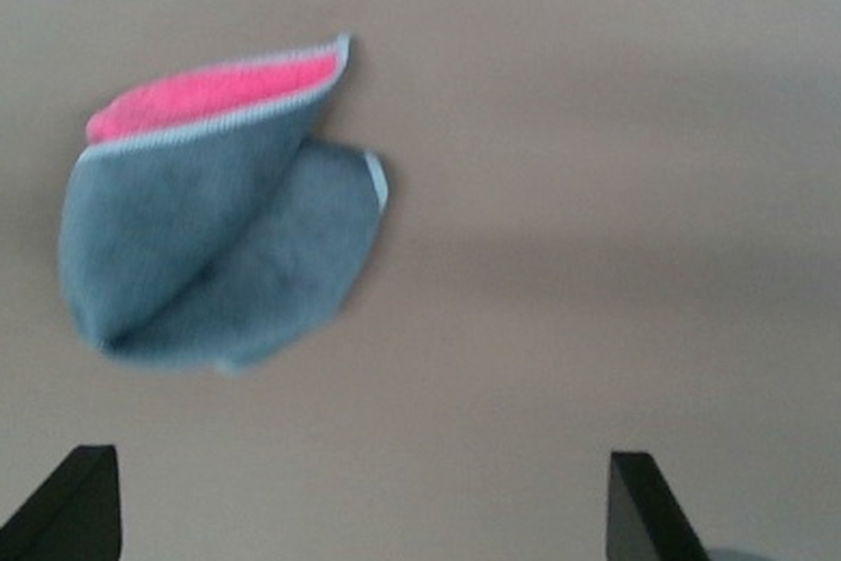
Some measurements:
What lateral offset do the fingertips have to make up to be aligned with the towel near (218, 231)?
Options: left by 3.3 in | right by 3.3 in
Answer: left by 3.3 in
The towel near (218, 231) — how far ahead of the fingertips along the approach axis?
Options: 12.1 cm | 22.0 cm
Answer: 22.0 cm
